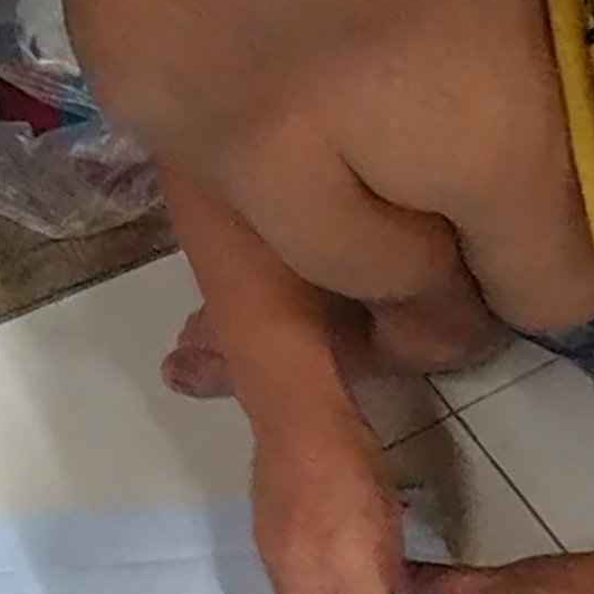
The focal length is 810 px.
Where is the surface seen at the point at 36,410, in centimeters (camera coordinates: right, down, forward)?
(-17.1, 7.4, 51.7)

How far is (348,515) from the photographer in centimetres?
37.3

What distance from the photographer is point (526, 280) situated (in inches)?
14.00

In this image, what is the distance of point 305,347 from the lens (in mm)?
405

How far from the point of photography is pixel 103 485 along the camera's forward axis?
1.616ft

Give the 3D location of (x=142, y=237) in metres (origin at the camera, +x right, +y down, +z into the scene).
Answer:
(-0.114, -0.043, 0.601)

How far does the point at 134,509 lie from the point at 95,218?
0.226 m

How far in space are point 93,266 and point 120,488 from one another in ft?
0.575

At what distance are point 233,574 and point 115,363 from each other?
16.8 centimetres

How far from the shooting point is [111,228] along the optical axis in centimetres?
60.2

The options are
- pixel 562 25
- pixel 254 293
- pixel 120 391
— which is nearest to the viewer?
pixel 562 25

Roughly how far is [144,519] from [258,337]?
0.489 ft

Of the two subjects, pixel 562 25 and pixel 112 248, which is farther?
pixel 112 248

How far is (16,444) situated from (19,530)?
6.0 centimetres

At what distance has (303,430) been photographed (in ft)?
1.318

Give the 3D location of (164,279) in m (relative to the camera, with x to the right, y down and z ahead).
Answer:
(-0.095, -0.012, 0.579)

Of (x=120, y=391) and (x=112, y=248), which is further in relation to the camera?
(x=112, y=248)

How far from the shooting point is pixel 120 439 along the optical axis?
1.680 feet

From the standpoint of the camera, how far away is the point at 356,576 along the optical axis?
14.88 inches

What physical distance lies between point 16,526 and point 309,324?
22.1cm

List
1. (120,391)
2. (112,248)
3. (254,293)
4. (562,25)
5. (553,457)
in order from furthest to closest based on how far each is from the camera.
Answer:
(553,457) → (112,248) → (120,391) → (254,293) → (562,25)

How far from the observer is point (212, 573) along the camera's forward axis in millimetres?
461
